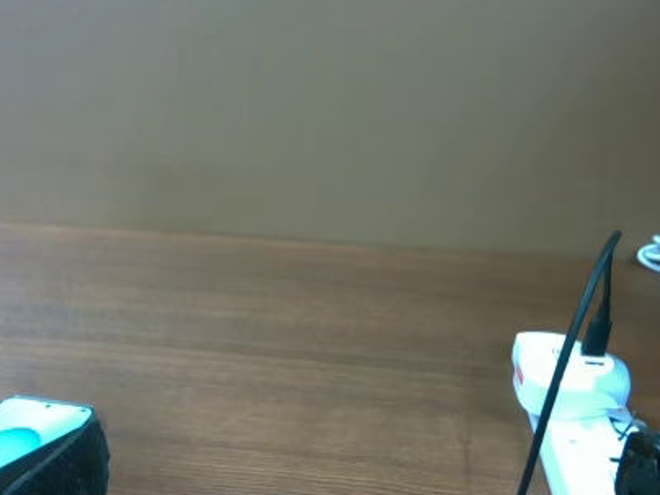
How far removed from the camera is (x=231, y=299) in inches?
20.19

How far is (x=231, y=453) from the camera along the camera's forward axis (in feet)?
1.103

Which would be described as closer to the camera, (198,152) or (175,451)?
(175,451)

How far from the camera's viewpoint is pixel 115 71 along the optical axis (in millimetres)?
589

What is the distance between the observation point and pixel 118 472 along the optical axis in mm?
321

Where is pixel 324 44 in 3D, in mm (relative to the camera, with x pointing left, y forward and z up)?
(5, 554, 209)

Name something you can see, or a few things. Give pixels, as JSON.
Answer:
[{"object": "charger", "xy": [564, 410]}]

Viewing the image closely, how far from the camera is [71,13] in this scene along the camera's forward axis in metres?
0.570

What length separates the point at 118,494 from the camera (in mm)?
308

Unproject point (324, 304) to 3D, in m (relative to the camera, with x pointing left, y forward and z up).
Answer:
(0.005, 0.509, -0.055)

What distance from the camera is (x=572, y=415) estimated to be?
1.064 ft

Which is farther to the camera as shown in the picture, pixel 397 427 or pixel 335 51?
pixel 335 51

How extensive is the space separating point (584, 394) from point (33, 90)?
62.5cm

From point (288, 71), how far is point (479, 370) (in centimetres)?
36.2

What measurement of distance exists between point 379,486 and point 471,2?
0.453m

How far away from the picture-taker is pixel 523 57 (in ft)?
1.763

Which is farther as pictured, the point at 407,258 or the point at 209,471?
the point at 407,258

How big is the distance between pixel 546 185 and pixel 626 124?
4.04 inches
